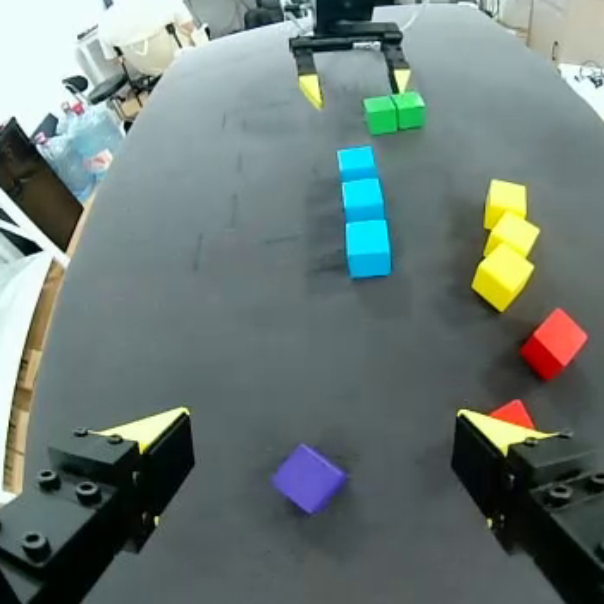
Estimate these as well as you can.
### Facing the camera, which way do I nudge the blue cube at [367, 236] so it gets nearer the red cube at [558, 339], my left or right?
left

### Because of the red cube at [558, 339], which side of the frame is the safe lane, right or left?
left

### In the camera view, does sliding the yellow cube at [501, 276] toward the green cube at [379, 107] mean moving it right or left?
left

### Judging sizes from this photo as if everything were the same distance away, would you overestimate or underestimate the size of the green cube at [379, 107] relative to the red cube at [558, 339]?
underestimate

### Imagine a barrier running down the right edge of the frame. Which would be nearer to it sideways, the green cube at [379, 107] or the yellow cube at [501, 276]?
the yellow cube

### A rope from the camera is just long enough to reach the yellow cube at [501, 276]. Would it reach the green cube at [379, 107] too?
no

